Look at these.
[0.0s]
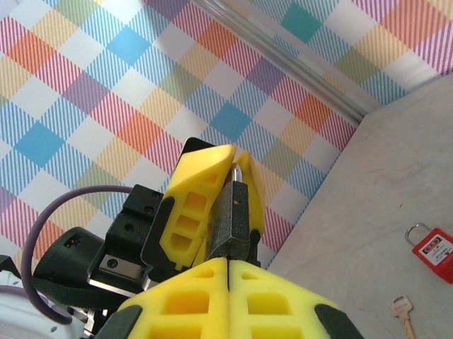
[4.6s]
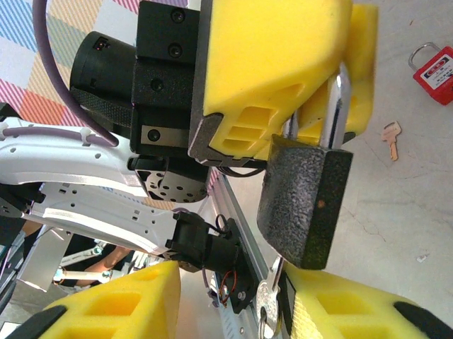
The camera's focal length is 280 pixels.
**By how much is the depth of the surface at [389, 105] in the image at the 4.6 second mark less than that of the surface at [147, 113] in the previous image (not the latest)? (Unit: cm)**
40.3 centimetres

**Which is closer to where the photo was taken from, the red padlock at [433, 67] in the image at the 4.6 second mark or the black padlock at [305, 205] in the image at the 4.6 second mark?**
the black padlock

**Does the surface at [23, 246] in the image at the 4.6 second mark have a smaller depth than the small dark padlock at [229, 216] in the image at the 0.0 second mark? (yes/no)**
no

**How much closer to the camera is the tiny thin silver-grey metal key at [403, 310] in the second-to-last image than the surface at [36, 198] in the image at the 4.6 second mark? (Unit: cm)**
5.4 centimetres

